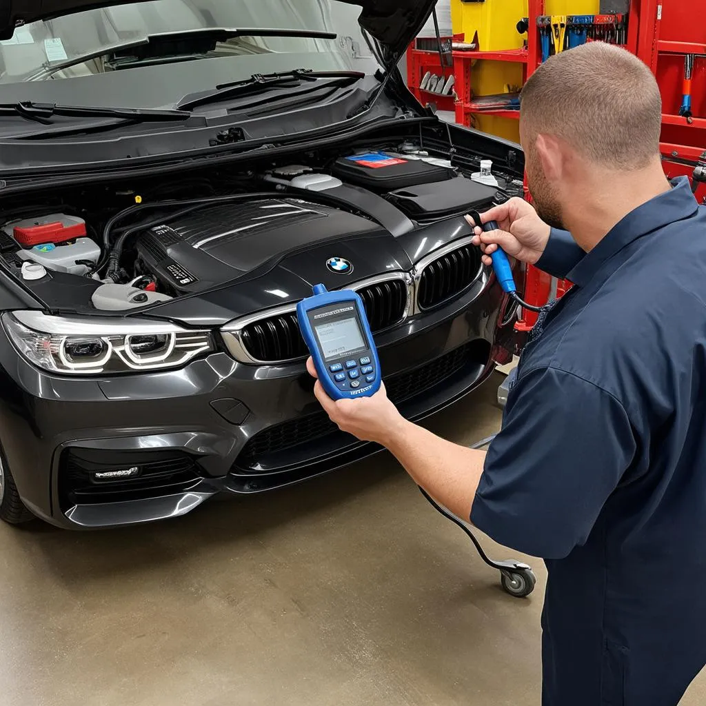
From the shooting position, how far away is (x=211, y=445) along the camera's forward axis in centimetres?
192

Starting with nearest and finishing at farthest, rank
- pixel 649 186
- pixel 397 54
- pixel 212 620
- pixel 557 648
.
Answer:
pixel 649 186 < pixel 557 648 < pixel 212 620 < pixel 397 54

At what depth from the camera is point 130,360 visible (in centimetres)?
187

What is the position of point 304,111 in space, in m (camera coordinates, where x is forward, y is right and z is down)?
(2.82, -0.18, -0.88)

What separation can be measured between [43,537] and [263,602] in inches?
29.3

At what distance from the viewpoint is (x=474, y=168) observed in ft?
9.71

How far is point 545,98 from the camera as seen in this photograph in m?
1.09

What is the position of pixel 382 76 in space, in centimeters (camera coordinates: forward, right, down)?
(315, 12, -112)

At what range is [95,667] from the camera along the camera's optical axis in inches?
73.2

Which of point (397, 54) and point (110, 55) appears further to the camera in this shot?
point (397, 54)

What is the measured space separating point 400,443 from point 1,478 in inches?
55.5

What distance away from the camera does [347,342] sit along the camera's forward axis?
166 cm

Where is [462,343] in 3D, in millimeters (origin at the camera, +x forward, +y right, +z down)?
(2352, 333, -30)

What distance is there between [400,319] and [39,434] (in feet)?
3.26

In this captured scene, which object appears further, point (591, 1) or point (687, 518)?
point (591, 1)

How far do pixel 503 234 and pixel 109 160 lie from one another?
4.40ft

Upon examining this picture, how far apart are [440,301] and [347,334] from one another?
2.24 feet

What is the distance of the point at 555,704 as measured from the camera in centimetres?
137

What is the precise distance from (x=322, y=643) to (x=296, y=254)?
3.31 ft

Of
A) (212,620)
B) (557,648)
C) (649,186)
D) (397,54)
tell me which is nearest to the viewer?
(649,186)

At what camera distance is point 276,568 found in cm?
216

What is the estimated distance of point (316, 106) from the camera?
2.86 m

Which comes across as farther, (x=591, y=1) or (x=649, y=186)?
(x=591, y=1)
